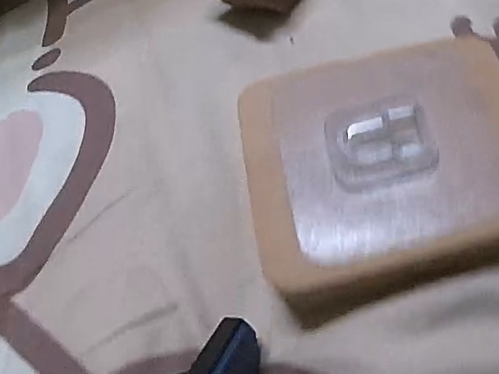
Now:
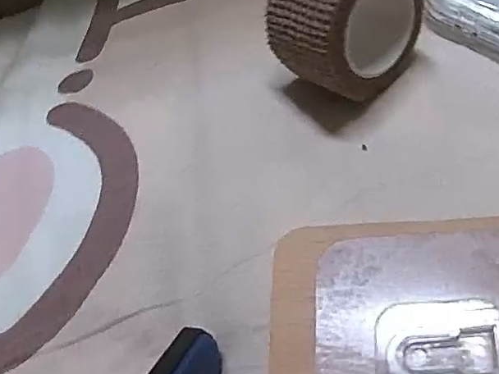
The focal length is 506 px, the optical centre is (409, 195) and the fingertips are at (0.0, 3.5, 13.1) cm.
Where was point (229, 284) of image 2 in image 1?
[203, 153]
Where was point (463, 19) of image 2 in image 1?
out of view
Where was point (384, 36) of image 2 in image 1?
out of view
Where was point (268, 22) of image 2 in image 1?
out of view
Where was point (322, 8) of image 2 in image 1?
out of view
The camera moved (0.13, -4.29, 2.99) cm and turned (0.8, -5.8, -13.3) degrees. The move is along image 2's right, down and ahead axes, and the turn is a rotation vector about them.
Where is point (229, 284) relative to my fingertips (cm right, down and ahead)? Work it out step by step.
Same point in image 1: (203, 153)
Lens distortion: large, but it has little effect on this depth
Corrected for the turn = (203, 153) rotated by (-0.8, 5.8, 13.3) degrees = (274, 123)
Parallax in y = 123 - 284 = -161 px
Pixels from centre = 123 - 195 = -72 px
Depth = (focal length * move down - pixels from centre * move ahead) / parallax = (506 * (-4.29) - (-72) * 2.99) / (-161) = (-2170.74 - (-215.28)) / (-161) = -1955.46 / (-161) = 12.1 cm
Right of the camera ≈ -4.6 cm
Down from the camera ≈ 2.3 cm
From the fingertips = (right, down, depth) - fingertips = (-4.6, 2.3, 12.1) - (0.0, 3.5, 13.1) = (-4.6, -1.2, -1.0) cm
Between the fingers? maybe
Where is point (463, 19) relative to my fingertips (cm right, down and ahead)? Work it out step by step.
Same point in image 1: out of view, so can't triangulate
Estimated depth ≈ 15.9 cm
Right of the camera ≈ 1.8 cm
Down from the camera ≈ -5.8 cm
From the fingertips = (right, down, depth) - fingertips = (1.8, -5.8, 15.9) - (0.0, 3.5, 13.1) = (1.8, -9.3, 2.8) cm
Between the fingers? no
